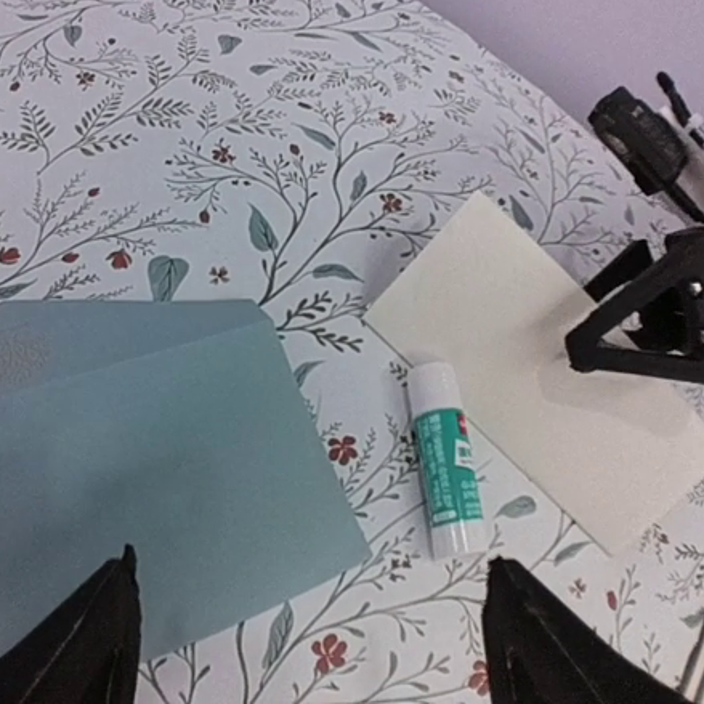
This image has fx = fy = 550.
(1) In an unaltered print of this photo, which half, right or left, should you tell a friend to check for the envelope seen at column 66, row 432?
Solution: left
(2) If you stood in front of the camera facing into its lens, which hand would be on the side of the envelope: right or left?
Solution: right
